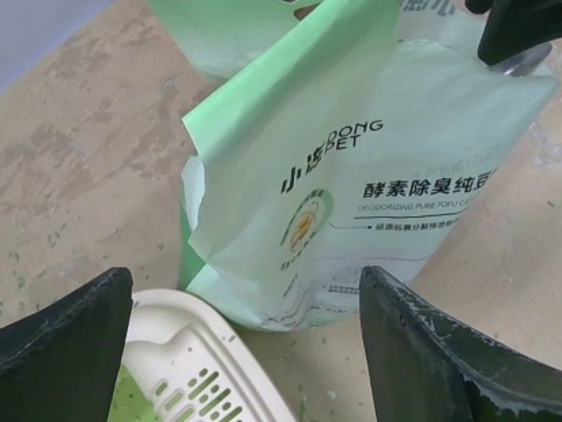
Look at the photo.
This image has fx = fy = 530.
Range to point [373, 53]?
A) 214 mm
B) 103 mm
A
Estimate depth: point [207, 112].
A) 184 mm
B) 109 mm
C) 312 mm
A
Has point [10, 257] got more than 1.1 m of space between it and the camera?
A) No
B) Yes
A
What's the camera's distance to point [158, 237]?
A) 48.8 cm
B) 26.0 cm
A
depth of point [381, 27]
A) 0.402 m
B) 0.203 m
B
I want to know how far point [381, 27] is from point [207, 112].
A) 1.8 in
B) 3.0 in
B
